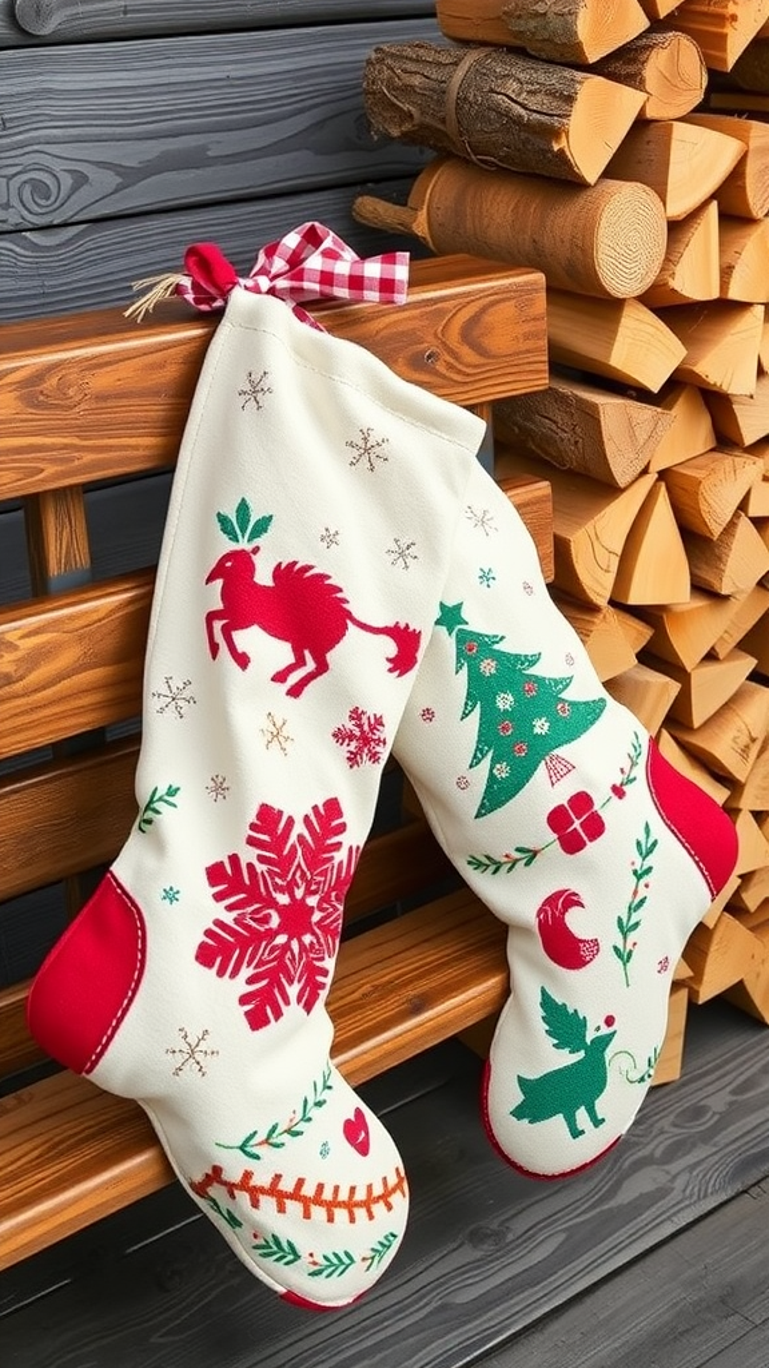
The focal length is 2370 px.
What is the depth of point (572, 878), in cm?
137.3
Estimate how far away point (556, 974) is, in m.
1.39
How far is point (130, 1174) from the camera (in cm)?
127.4
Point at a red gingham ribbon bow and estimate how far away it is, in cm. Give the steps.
Location: (297, 274)
Edge pixels: (182, 277), (406, 271)
Size in the image = sqrt((406 - 182)^2 + (277 - 271)^2) = 224 px
Physical size: about 12.2 cm
Depth = focal length * physical size / size in the image = 2370 * 12.2 / 224 = 129.1 cm
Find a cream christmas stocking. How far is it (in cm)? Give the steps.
Location: (267, 788)
Edge pixels: (234, 1248), (309, 329)
Size in the image = sqrt((309 - 234)^2 + (1248 - 329)^2) = 922 px
Physical size: about 48.8 cm
Depth = focal length * physical size / size in the image = 2370 * 48.8 / 922 = 125.4 cm
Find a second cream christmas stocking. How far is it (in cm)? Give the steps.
Location: (553, 844)
Edge pixels: (482, 472), (613, 1140)
Size in the image = sqrt((613 - 482)^2 + (1140 - 472)^2) = 681 px
Physical size: about 39.4 cm
Depth = focal length * physical size / size in the image = 2370 * 39.4 / 681 = 137.1 cm
